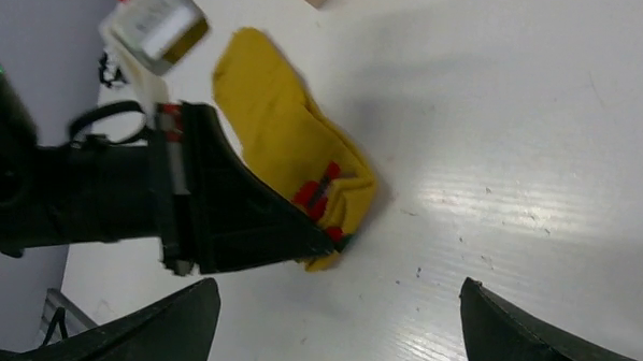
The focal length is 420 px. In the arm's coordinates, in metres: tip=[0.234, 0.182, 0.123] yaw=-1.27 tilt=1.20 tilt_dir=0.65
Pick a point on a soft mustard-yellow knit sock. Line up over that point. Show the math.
Soft mustard-yellow knit sock: at (297, 150)
Spot straight below the gripper: (478, 303)
Gap right in the picture ≈ -0.127 m
Gap up in the picture ≈ 0.117 m
Picture right, in the arm's axes = (cos(yaw), sin(yaw)) = (cos(-1.27), sin(-1.27)) = (0.296, -0.955)
Picture up, in the arm's axes = (-sin(yaw), cos(yaw)) = (0.955, 0.296)
Move = gap right · picture right + gap up · picture up = -0.127 · (0.296, -0.955) + 0.117 · (0.955, 0.296) = (0.074, 0.156) m
Goal = tip + move = (0.234, 0.182) + (0.074, 0.156) = (0.308, 0.338) m
Distance to move = √(0.074² + 0.156²) = 0.173 m
Lined up before the move (within 0.02 m)? 0.173 ≥ 0.02, so no
